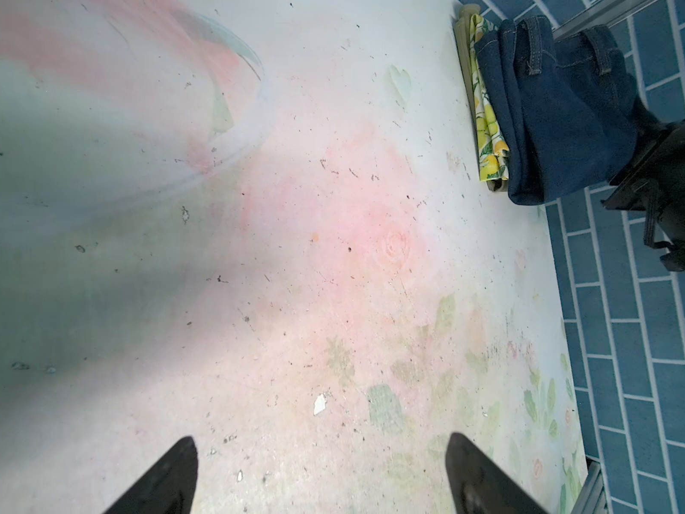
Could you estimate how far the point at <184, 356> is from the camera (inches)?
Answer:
5.4 in from the camera.
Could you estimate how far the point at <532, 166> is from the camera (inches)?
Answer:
15.3 in from the camera.
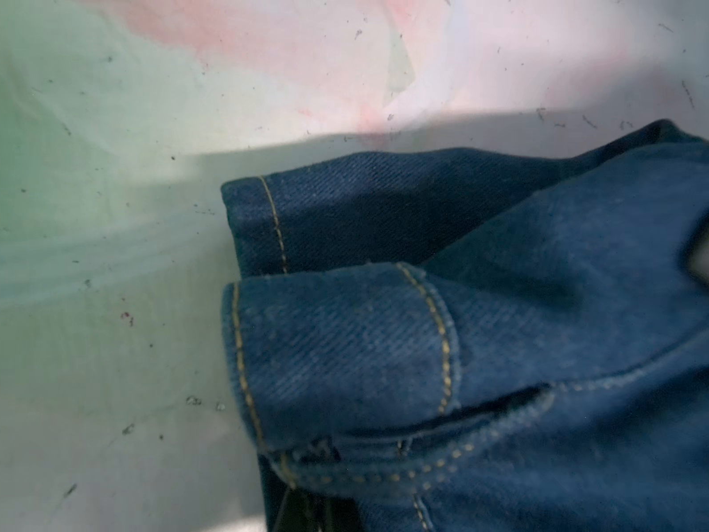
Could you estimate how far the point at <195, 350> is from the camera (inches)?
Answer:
3.6 in from the camera.
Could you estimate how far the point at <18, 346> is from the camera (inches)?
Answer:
3.0 in from the camera.
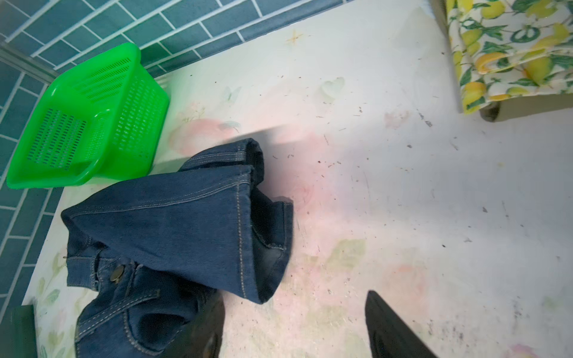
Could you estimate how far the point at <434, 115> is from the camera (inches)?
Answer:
9.3 in from the camera.
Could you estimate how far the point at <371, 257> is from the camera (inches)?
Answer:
8.7 in from the camera.
